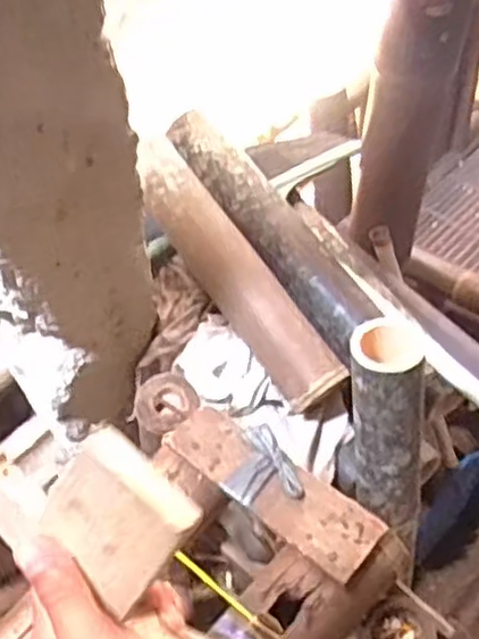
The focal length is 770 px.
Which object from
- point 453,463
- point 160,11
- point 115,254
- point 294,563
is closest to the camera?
point 294,563

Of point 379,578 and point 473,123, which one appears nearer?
point 379,578

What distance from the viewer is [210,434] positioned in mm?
630

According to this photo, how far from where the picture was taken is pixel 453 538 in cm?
150.4

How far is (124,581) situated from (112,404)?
22.39 inches

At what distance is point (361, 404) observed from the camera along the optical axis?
0.71 metres

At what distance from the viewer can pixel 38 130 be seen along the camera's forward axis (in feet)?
2.02

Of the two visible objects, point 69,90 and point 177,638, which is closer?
point 177,638

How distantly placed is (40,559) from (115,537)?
0.04 meters

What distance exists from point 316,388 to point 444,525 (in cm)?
79.8

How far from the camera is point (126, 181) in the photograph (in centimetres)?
73.4

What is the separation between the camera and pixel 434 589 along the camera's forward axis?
1.47m

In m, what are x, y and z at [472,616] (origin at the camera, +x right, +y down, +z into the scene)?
(0.433, 0.551, 1.433)

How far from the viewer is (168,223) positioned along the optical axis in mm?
911

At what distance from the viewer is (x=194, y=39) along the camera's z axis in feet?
5.61

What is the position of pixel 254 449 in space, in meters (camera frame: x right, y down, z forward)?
(0.012, 0.104, 0.616)

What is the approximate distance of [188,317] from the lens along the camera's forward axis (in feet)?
3.02

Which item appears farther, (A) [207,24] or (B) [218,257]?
(A) [207,24]

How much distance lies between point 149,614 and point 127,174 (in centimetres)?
45.8

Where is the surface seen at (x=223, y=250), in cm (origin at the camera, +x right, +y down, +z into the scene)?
(-1.9, -7.9, 88.9)

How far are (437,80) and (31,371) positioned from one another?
1.902ft

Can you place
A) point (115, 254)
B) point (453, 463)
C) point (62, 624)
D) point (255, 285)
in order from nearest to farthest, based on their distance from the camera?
point (62, 624) → point (115, 254) → point (255, 285) → point (453, 463)

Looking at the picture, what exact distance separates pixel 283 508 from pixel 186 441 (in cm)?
9.8
